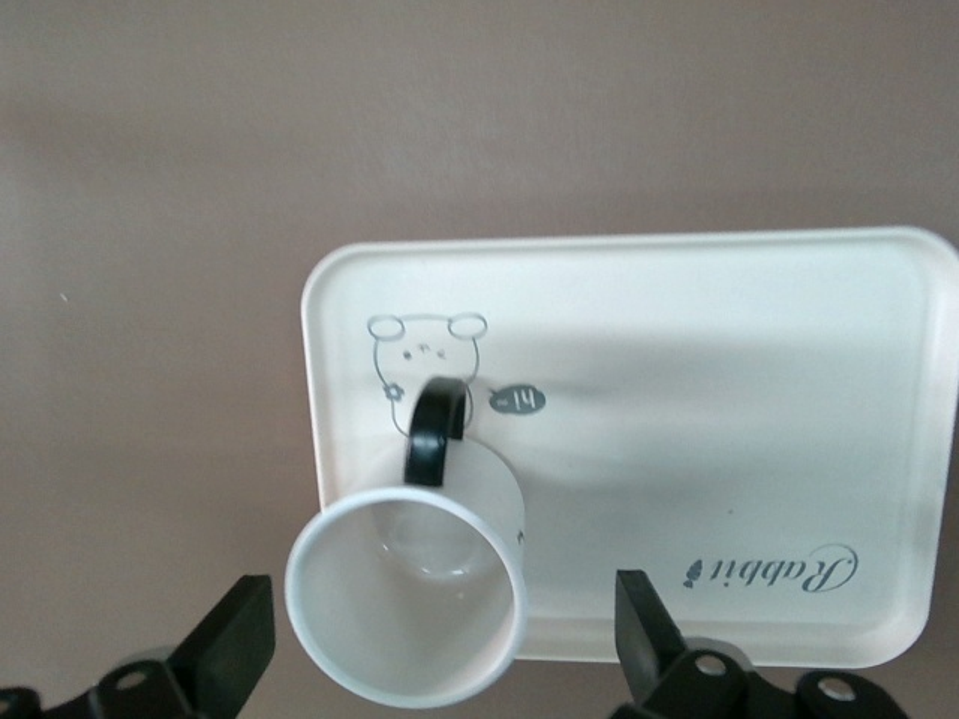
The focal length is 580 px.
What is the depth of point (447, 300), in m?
0.289
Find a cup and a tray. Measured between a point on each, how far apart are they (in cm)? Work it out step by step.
Cup: pixel (408, 602), depth ≈ 29.5 cm
Tray: pixel (717, 412), depth ≈ 28.8 cm
Offset across the image ≈ 18.3 cm
Depth offset = 29.5 - 28.8 = 0.7 cm
Total distance = sqrt(offset across the image^2 + depth offset^2) = sqrt(18.3^2 + 0.7^2) = 18.3 cm
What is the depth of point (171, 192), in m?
0.291
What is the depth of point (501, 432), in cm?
29.9
